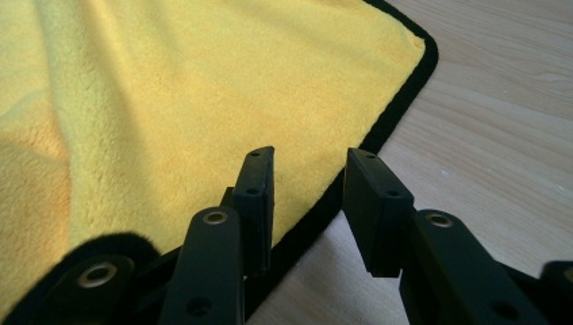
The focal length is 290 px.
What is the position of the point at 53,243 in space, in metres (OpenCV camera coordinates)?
(-0.096, 0.033, 0.121)

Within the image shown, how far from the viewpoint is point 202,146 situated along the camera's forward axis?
148 mm

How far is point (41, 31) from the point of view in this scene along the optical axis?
18.0cm

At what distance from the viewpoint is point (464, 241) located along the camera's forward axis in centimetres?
6.2

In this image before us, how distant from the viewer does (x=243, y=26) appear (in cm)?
19.5

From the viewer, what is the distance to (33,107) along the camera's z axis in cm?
15.1

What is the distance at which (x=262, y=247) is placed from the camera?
79 millimetres

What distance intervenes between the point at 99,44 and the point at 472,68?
0.750 feet

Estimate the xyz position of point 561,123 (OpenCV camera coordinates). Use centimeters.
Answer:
(15.2, -2.1, 16.1)

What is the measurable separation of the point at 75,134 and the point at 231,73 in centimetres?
8.6

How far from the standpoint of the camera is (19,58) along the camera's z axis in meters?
0.17

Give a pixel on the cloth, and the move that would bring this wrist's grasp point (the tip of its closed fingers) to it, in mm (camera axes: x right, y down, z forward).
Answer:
[168,88], offset (-75, -48, 53)

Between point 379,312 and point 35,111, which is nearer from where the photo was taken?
point 379,312

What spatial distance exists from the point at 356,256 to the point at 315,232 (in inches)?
0.76

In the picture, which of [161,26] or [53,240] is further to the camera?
[161,26]

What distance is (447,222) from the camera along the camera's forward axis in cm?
6.9

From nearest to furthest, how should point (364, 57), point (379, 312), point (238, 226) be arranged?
point (238, 226) → point (379, 312) → point (364, 57)

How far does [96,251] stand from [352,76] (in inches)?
5.94
